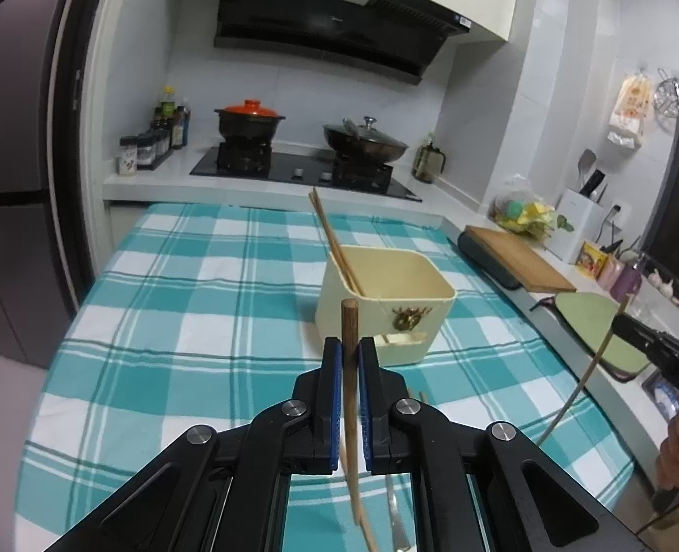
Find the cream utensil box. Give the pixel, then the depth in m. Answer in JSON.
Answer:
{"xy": [389, 301], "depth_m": 0.350}

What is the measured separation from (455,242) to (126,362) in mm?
852

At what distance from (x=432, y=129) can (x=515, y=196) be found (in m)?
0.607

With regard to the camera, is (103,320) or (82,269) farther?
(82,269)

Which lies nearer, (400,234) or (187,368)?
(187,368)

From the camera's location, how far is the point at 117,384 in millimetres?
285

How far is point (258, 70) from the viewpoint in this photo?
40.60 inches

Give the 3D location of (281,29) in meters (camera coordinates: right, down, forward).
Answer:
(-0.221, -0.899, 0.849)

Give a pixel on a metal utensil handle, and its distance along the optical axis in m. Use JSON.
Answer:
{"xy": [395, 516], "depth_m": 0.237}

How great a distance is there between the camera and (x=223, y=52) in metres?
0.945

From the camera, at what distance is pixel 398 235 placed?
2.763 ft

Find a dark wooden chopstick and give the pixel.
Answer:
(348,319)

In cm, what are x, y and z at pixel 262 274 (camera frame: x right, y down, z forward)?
(-14.0, -0.3, 55.2)

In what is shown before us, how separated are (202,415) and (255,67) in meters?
1.255

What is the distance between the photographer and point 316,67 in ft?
3.532

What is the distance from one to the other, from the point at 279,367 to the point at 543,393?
1.435 feet

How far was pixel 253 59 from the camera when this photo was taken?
995mm

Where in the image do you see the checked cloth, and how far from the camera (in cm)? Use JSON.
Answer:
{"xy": [189, 297], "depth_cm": 45.0}

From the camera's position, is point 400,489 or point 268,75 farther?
point 268,75

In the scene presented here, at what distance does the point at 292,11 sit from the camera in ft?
2.572

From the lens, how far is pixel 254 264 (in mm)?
570
